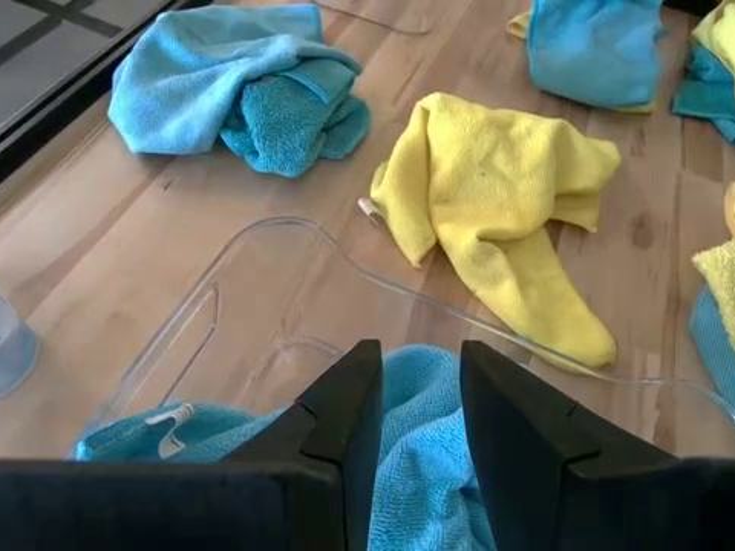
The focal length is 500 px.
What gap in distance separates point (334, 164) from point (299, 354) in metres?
0.172

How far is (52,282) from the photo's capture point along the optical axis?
1.106ft

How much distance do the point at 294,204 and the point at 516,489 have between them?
34.1cm

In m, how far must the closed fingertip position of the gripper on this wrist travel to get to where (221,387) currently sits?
0.230

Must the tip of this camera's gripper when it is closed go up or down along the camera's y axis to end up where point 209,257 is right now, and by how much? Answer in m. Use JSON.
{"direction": "up", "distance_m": 0.033}

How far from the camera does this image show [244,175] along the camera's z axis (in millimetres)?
403

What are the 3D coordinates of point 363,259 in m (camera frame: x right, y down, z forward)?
(-0.003, -0.012, 0.369)

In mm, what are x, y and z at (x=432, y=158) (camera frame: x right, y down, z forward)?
(51, -92, 391)

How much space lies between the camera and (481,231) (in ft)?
1.136

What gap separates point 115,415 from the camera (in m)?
0.294

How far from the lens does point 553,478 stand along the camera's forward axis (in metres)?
0.060

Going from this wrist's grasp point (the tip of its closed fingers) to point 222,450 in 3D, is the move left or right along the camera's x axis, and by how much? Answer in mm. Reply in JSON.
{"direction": "left", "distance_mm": 75}

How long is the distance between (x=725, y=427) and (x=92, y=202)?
0.475 m

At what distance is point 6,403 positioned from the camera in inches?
11.51

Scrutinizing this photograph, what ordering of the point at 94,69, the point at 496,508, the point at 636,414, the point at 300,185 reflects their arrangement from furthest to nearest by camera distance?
the point at 94,69 → the point at 300,185 → the point at 636,414 → the point at 496,508

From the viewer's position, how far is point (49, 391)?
0.981 feet

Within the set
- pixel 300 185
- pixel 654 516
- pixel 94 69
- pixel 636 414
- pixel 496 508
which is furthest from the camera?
pixel 94 69

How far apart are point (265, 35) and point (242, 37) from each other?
22 mm

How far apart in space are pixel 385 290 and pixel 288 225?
0.296 ft

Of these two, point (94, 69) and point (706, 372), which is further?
point (94, 69)

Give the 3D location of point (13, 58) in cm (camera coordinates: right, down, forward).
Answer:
(-124.2, -76.0, 176.3)

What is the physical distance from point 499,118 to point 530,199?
6.9cm

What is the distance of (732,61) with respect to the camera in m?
0.470

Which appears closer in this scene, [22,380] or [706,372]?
[22,380]

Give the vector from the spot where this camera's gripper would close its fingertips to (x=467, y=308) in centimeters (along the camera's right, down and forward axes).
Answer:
(5.9, 0.4, 24.5)

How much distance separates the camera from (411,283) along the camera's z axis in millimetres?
361

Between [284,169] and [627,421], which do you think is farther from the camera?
[284,169]
